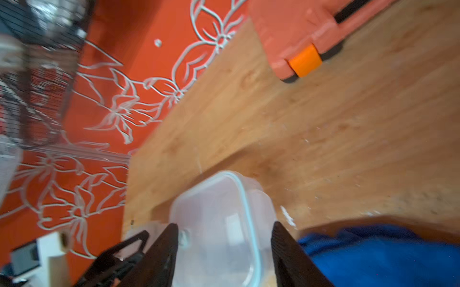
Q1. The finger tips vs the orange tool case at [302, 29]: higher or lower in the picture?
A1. lower

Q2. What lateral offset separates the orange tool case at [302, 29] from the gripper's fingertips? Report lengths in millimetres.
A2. right 106 millimeters

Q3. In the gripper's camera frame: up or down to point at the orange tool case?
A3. up

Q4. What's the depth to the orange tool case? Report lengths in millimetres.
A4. 224 millimeters

